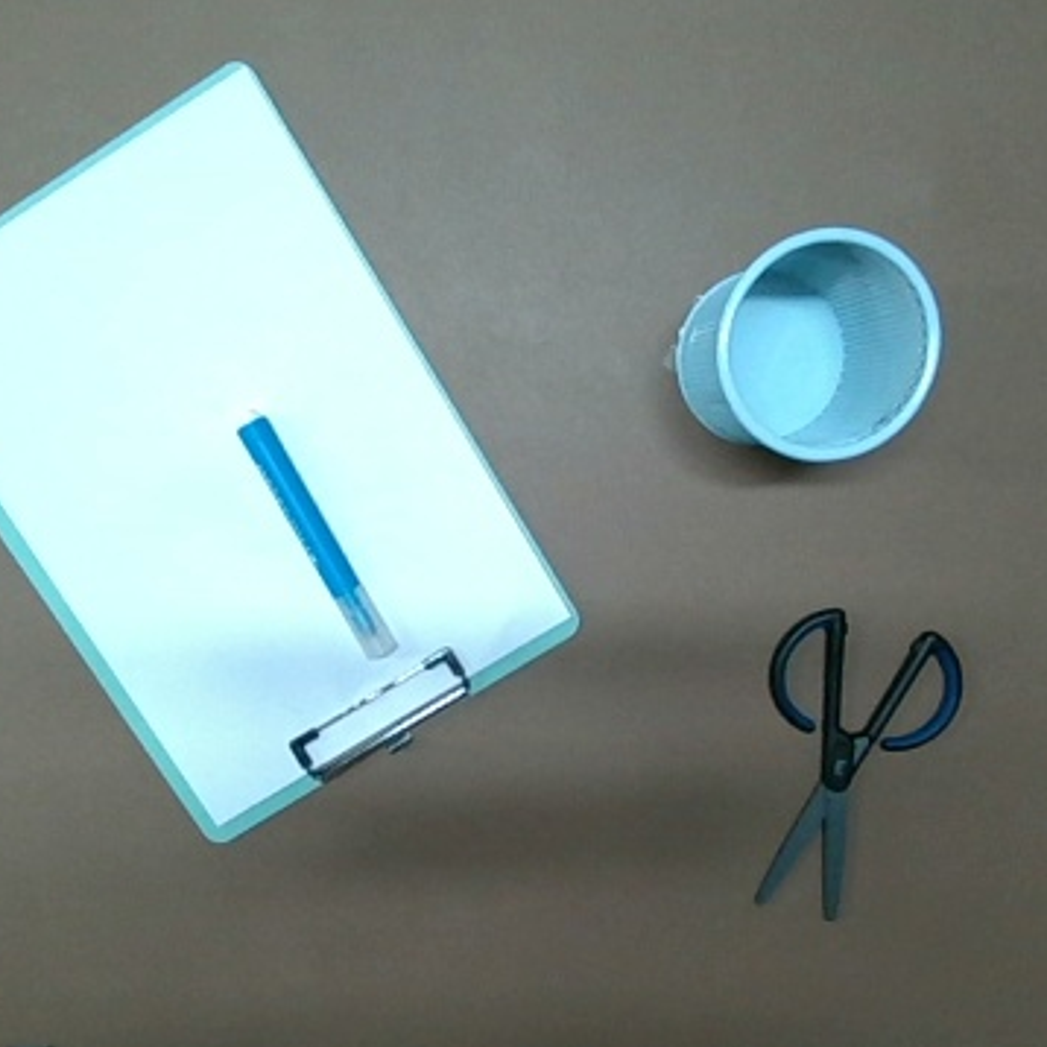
**Question:** Between the scissors at (843, 750) and the clipboard at (182, 290), how far is it?
a: 801mm
b: 396mm
c: 196mm
d: 97mm
**Answer:** b: 396mm

**Question:** I'm about to grab the clipboard at (182, 290). How wide is it?
a: 123mm
b: 38mm
c: 221mm
d: 68mm
**Answer:** c: 221mm

**Question:** Estimate the camera's range to the scissors.
a: 578mm
b: 1981mm
c: 312mm
d: 1070mm
**Answer:** a: 578mm

